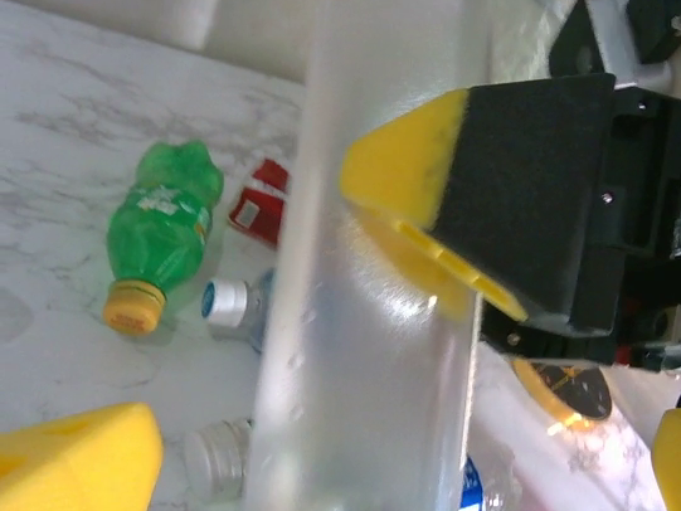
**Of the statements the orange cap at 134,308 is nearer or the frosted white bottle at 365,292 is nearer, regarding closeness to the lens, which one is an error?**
the orange cap is nearer

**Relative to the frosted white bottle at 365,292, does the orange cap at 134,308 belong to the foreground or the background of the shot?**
the background

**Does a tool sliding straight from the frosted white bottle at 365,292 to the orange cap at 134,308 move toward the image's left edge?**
yes

